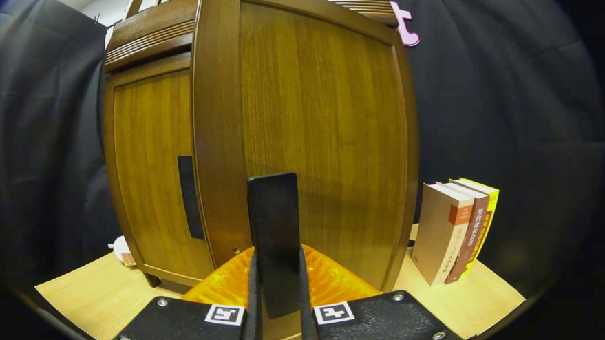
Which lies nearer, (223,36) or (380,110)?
(223,36)

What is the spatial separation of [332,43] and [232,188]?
18.8 centimetres

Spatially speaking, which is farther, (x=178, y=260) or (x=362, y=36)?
(x=178, y=260)

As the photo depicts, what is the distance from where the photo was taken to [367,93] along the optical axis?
226 millimetres

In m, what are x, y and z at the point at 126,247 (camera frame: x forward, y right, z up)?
(0.471, -0.512, -0.293)

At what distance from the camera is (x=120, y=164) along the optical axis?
327 millimetres

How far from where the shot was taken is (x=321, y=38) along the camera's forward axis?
183 mm

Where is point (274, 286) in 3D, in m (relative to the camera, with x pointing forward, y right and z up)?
(0.141, -0.017, -0.099)

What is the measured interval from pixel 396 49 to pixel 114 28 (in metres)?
0.593

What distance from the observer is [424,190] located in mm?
559

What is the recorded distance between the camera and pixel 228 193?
15.0 cm

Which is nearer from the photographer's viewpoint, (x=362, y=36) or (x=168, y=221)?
(x=362, y=36)

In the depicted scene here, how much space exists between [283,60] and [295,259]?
17.8 cm

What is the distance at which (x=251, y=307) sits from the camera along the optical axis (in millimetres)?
82

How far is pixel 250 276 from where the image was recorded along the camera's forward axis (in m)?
0.114

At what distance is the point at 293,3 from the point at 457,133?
3.193 feet

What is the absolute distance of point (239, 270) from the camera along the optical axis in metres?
0.120

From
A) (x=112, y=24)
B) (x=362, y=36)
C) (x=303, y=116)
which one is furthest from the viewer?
(x=112, y=24)

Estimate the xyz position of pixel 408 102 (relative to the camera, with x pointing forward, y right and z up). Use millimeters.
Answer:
(277, 156, 104)

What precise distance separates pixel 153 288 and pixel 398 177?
2.165ft

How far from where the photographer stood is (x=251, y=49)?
0.146 meters

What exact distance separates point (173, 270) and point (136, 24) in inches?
24.33

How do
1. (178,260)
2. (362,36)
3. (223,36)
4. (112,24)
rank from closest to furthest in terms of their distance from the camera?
(223,36) → (362,36) → (178,260) → (112,24)
